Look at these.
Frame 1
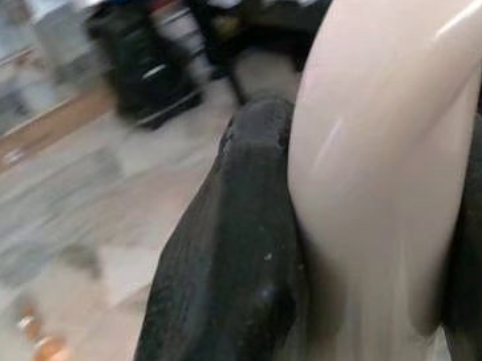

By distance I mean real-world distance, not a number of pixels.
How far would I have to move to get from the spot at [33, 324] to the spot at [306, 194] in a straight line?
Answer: I get 51.0 inches.
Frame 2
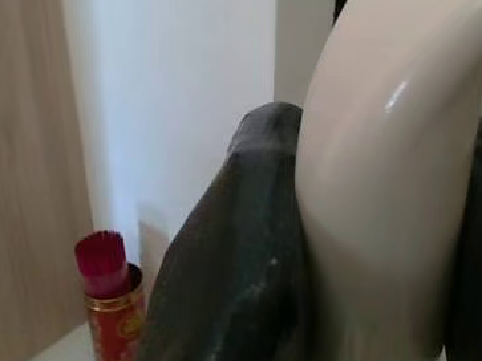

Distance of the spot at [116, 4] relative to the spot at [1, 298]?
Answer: Around 21.1 inches, point to point.
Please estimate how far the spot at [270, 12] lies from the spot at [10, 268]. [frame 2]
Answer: Best guess: 25.2 inches.
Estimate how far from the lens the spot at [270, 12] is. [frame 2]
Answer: 24.8 inches or so.
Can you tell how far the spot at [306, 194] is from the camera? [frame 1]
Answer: About 2.4 inches.
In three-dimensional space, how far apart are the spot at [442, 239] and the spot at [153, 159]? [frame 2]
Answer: approx 32.4 inches
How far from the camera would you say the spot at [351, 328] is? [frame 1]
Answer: Roughly 2.8 inches.
